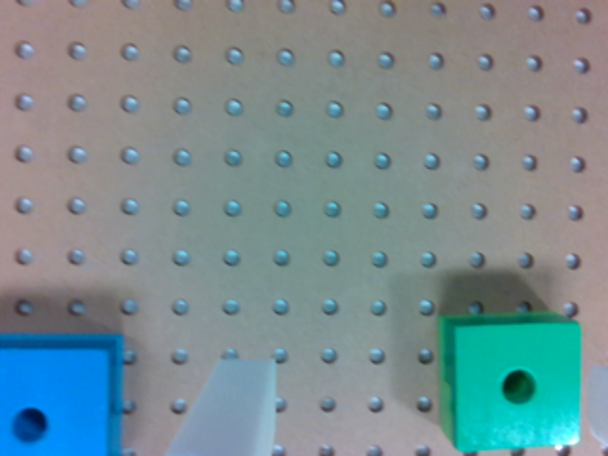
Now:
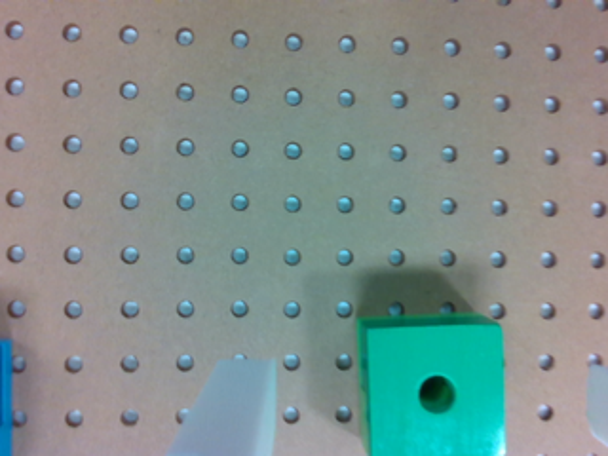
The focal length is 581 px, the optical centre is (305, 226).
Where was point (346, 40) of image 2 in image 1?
[435, 58]
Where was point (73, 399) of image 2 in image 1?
[178, 389]
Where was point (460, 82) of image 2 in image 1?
[542, 96]
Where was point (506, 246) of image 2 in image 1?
[581, 249]
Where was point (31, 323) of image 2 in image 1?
[143, 319]
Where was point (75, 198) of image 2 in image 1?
[183, 205]
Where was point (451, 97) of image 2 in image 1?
[532, 110]
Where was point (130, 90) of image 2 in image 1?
[233, 104]
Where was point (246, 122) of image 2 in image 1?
[339, 134]
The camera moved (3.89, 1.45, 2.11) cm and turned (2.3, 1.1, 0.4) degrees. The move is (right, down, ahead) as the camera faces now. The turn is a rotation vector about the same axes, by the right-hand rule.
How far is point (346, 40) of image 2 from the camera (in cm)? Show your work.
In image 1: (435, 58)
Lens distortion: small
With the camera's turn undone = (435, 58) rotated by (-2.3, -1.1, -0.4) degrees = (421, 83)
Shift in x = 421 - 346 = 75 px
Pixels from centre = 421 - 305 = 116 px
Depth = (focal length * move right - pixels from centre * move ahead) / shift = (581 * 3.89 - 116 * 2.11) / 75 = (2260.09 - 244.76) / 75 = 2015.33 / 75 = 26.9 cm
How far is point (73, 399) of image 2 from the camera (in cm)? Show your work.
In image 1: (178, 389)
Lens distortion: small
With the camera's turn undone = (178, 389) rotated by (-2.3, -1.1, -0.4) degrees = (166, 416)
Shift in x = 166 - 73 = 93 px
Pixels from centre = 166 - 305 = -139 px
Depth = (focal length * move right - pixels from centre * move ahead) / shift = (581 * 3.89 - (-139) * 2.11) / 93 = (2260.09 - (-293.29)) / 93 = 2553.38 / 93 = 27.5 cm
